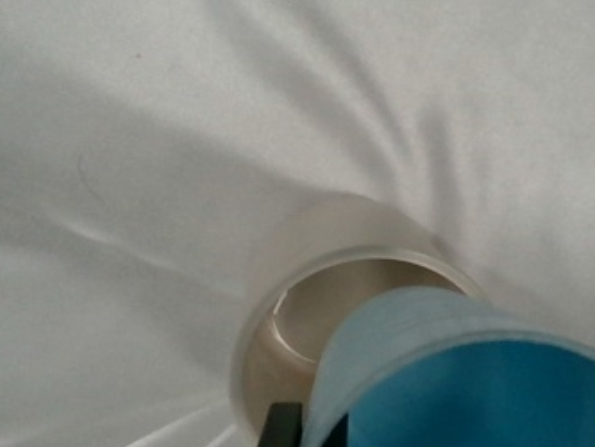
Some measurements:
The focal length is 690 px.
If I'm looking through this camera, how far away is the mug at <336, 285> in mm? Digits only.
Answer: 302
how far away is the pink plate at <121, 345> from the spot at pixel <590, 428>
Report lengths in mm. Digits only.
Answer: No pink plate in view
